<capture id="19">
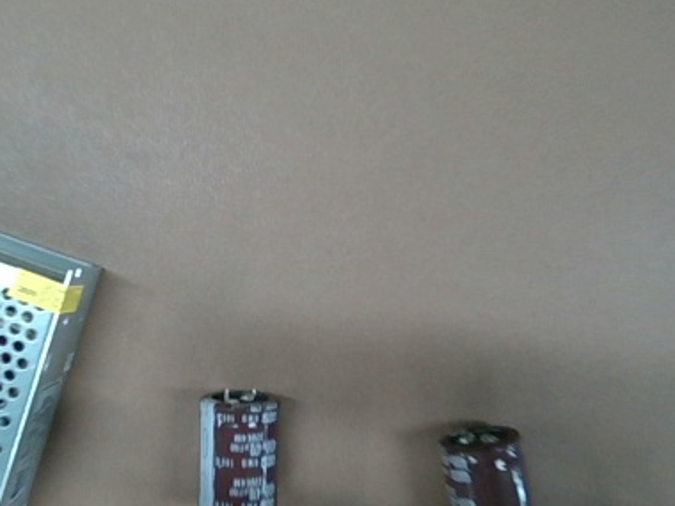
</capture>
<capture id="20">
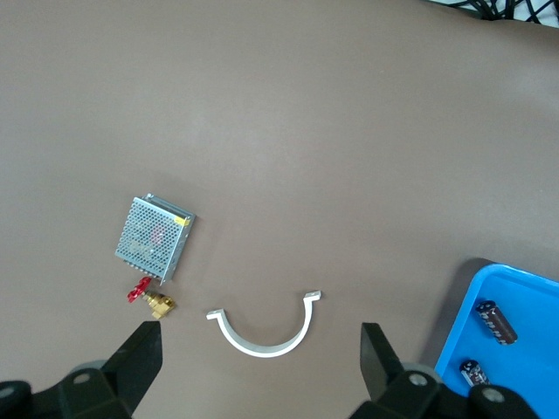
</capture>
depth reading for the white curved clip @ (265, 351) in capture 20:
23 inches.
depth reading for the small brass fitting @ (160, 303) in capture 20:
23 inches.
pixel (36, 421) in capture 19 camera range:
9 inches.
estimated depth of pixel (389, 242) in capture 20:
21 inches.
